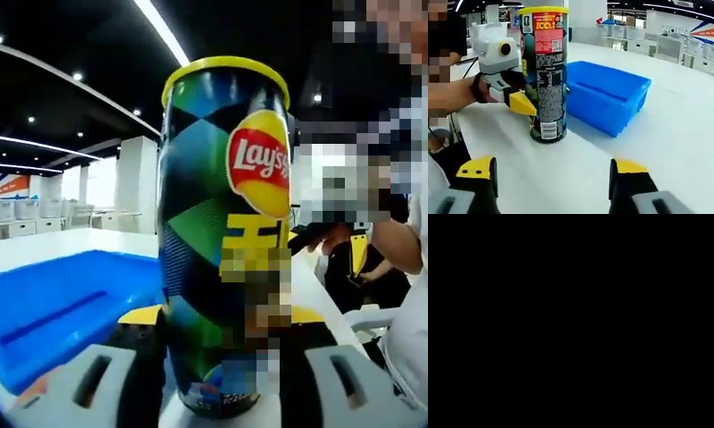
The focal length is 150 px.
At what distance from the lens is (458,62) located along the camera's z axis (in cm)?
74.1

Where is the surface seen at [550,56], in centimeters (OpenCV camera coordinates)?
(-2.5, -6.1, 17.5)

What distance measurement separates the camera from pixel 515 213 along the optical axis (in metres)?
0.138

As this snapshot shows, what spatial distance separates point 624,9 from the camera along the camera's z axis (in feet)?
16.043

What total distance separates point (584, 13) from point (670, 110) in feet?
9.278

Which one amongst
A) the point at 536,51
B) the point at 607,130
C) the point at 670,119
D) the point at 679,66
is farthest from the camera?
the point at 679,66

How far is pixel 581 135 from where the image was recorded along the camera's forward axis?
0.902 feet

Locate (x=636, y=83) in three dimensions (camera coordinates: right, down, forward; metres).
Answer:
(0.164, -0.055, 0.348)

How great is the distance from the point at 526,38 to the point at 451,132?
424 millimetres

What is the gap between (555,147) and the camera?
24.5 centimetres

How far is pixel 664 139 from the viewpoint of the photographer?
256mm

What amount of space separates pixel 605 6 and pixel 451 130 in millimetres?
3719

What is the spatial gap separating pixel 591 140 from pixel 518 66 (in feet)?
0.670

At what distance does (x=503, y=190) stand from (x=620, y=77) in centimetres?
35.6

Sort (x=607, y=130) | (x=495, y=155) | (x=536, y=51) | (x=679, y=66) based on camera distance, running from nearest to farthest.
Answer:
(x=536, y=51)
(x=495, y=155)
(x=607, y=130)
(x=679, y=66)

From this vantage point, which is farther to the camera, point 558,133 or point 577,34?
point 577,34

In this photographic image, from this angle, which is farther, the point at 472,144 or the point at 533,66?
the point at 472,144

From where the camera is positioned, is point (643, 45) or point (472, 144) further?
point (643, 45)

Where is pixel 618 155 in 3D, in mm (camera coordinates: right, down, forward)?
(78, 81, 231)

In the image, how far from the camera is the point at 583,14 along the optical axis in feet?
8.201

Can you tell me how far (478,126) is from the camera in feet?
0.882

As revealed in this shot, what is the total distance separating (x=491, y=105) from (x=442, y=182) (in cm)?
23.4

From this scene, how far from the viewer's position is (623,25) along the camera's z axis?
91.40 inches
